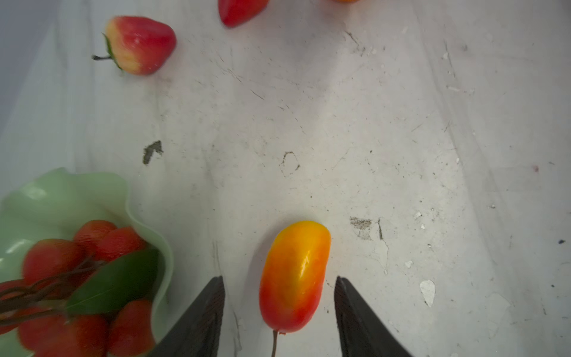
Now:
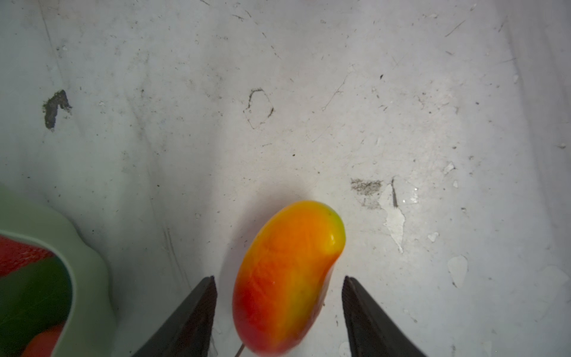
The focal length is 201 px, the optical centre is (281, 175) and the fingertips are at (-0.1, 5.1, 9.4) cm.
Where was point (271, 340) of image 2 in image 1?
[284, 319]
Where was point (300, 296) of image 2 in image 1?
[302, 287]
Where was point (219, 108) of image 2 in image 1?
[262, 161]
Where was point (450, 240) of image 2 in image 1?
[421, 267]
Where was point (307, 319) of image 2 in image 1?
[308, 306]
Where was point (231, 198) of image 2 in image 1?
[265, 223]
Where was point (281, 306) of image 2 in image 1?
[289, 294]
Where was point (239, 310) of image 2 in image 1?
[262, 300]
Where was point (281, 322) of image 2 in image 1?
[289, 306]
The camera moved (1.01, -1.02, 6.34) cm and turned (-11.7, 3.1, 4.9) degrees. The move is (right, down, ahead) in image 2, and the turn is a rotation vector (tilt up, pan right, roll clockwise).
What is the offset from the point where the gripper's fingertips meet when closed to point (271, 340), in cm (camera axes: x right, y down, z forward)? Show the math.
Same point in image 1: (284, 319)
Lens distortion: small
Corrected for the turn = (284, 319) rotated by (11.7, -3.1, -4.9) degrees = (283, 264)
Shift in y = 264 − 340 = -76 px
Pixels from centre = 264 − 175 = 89 px
Depth = (focal length × move down − pixels from centre × move ahead) ÷ shift = (201 × (-1.02) − 89 × 6.34) ÷ (-76) = (-205.02 − 564.26) ÷ (-76) = -769.28 ÷ (-76) = 10.1 cm
Right of the camera ≈ -0.5 cm
Down from the camera ≈ 7.8 cm
Offset = (right, down, depth) − fingertips = (-0.5, 7.8, 10.1) − (-0.1, 5.1, 9.4) = (-0.4, 2.7, 0.7) cm
Is that point where the fingertips would close? no
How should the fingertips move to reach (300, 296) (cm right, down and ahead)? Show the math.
Same point in image 1: (302, 287)
Lens distortion: small
Corrected for the turn = (302, 287) rotated by (11.7, -3.1, -4.9) degrees = (297, 236)
Shift in y = 236 − 296 = -60 px
Pixels from centre = 236 − 175 = 61 px
Depth = (focal length × move down − pixels from centre × move ahead) ÷ shift = (201 × (-1.02) − 61 × 6.34) ÷ (-60) = (-205.02 − 386.74) ÷ (-60) = -591.76 ÷ (-60) = 9.9 cm
Right of the camera ≈ 1.0 cm
Down from the camera ≈ 5.5 cm
Offset = (right, down, depth) − fingertips = (1.0, 5.5, 9.9) − (-0.1, 5.1, 9.4) = (1.1, 0.4, 0.5) cm
Is that point where the fingertips would close? yes
